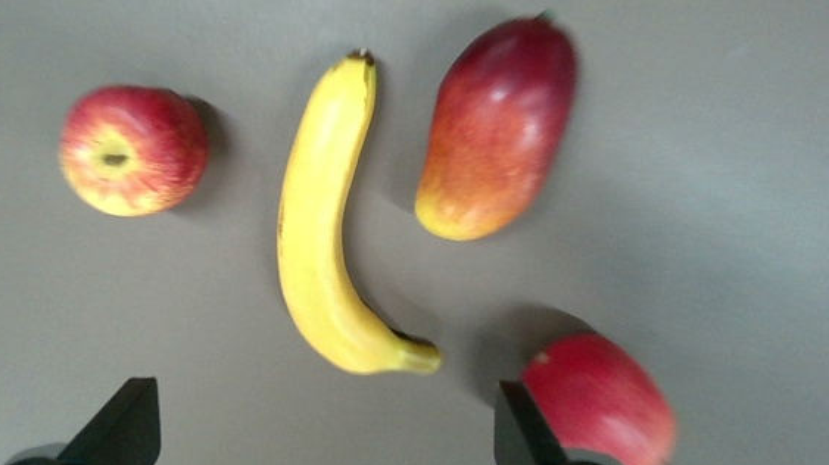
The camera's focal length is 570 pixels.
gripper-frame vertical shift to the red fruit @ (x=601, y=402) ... 5.1 cm down
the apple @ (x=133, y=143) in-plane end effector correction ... 10.4 cm to the left, 7.7 cm up
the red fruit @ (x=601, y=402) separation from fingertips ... 17.8 cm
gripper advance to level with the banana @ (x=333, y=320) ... 15.7 cm
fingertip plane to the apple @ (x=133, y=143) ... 12.7 cm
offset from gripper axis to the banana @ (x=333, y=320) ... 0.6 cm to the left, 2.2 cm down
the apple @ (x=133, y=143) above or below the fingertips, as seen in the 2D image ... above
